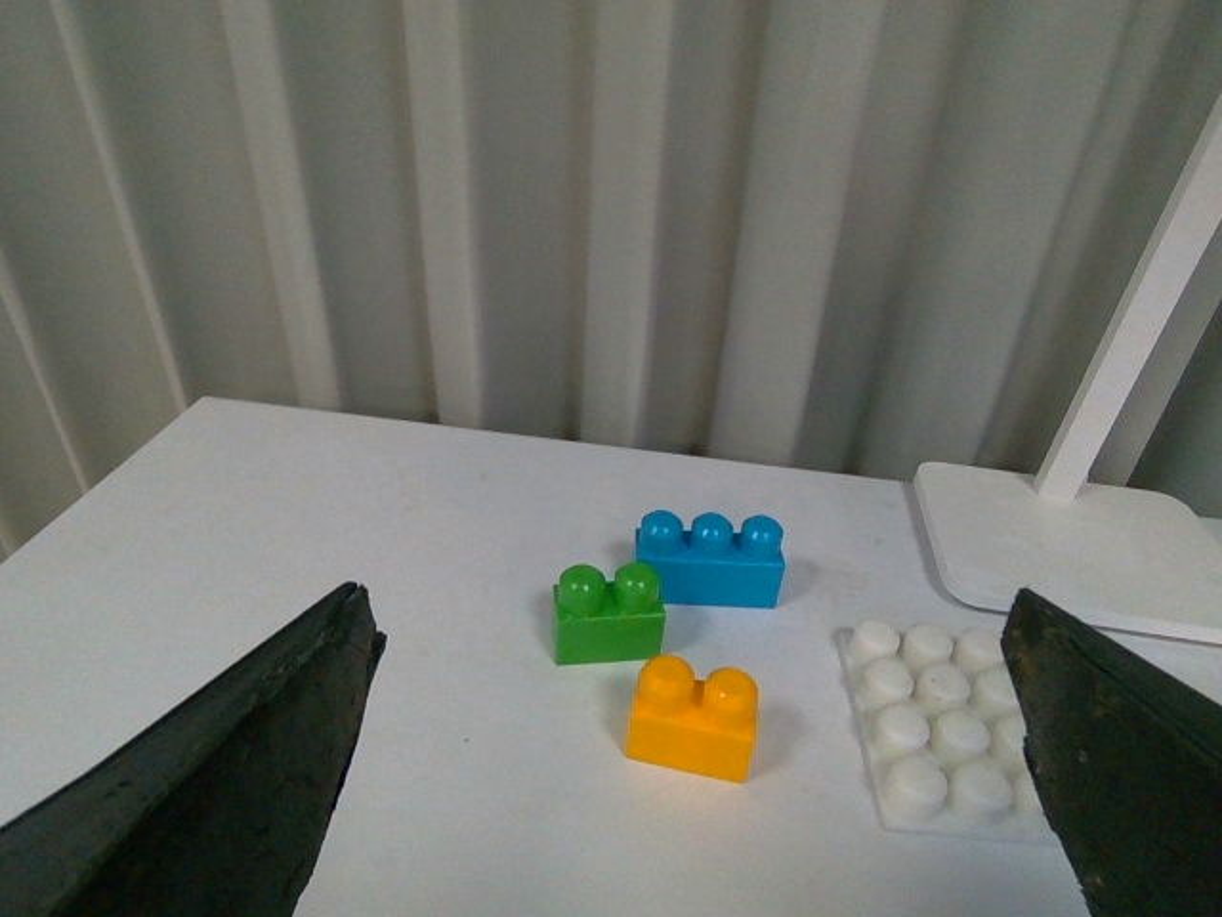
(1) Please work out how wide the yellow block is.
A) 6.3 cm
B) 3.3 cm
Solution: A
